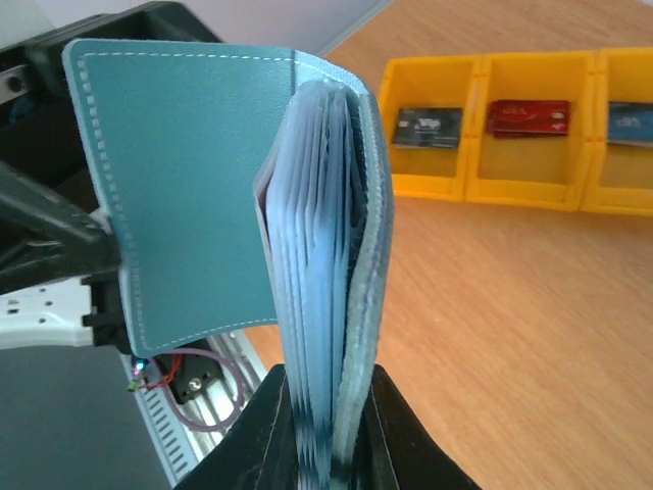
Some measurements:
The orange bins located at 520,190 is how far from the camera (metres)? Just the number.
0.45

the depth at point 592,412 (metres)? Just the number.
0.38

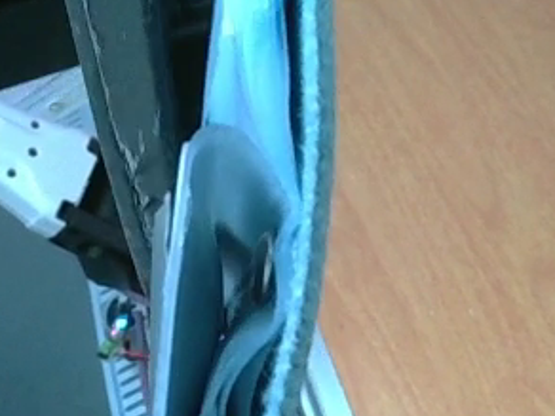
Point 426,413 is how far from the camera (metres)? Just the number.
0.46

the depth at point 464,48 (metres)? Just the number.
0.59

